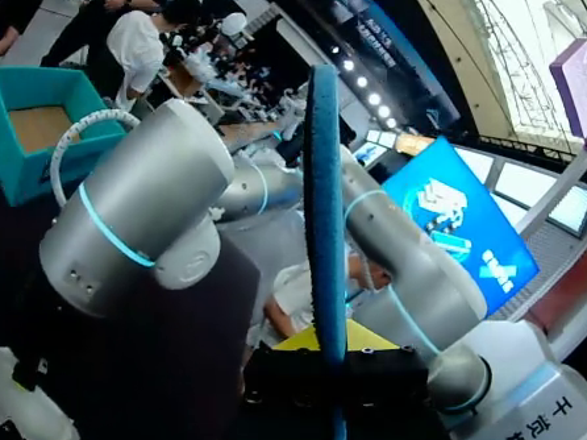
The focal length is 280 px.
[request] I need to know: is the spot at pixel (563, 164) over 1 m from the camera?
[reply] yes
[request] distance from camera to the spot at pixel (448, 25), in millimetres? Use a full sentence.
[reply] The z-distance from the camera to the spot at pixel (448, 25) is 3818 mm.
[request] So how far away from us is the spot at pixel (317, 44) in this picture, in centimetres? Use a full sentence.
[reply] The camera sees the spot at pixel (317, 44) at a depth of 533.7 cm.
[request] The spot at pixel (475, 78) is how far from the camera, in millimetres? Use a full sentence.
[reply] The z-distance from the camera to the spot at pixel (475, 78) is 4207 mm.
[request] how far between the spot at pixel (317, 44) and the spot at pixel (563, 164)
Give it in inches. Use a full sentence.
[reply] The 3D distance between the spot at pixel (317, 44) and the spot at pixel (563, 164) comes to 215.5 in.
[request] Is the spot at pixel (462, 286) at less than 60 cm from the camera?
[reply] yes
